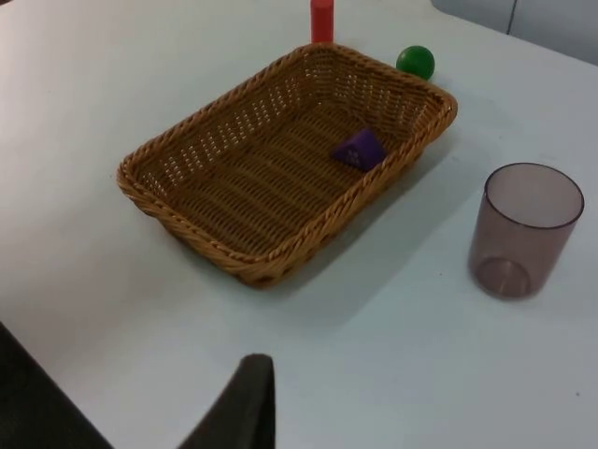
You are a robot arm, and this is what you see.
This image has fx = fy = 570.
How far is it from the spot at pixel (567, 61) over to the spot at pixel (171, 427) in m? A rough figure will do. Tell me briefly. Best guess: 0.63 m.
I'd like the distance from the camera to the spot at pixel (531, 228). (in m) A rough figure will do. Answer in a sentence. I'd say 0.39 m.
What is the depth value of the spot at pixel (58, 181) in m? A rough figure will do. Tell me briefly. Around 0.59 m.
Is the spot at pixel (224, 124) set back farther from the camera than the spot at pixel (332, 215)? True or false? true
Could you check if the spot at pixel (171, 427) is closer to the camera than 0.9 m? True or false? true
Tell which is farther away: the spot at pixel (555, 229) or the spot at pixel (567, 61). Answer in a sentence. I'd go with the spot at pixel (567, 61).
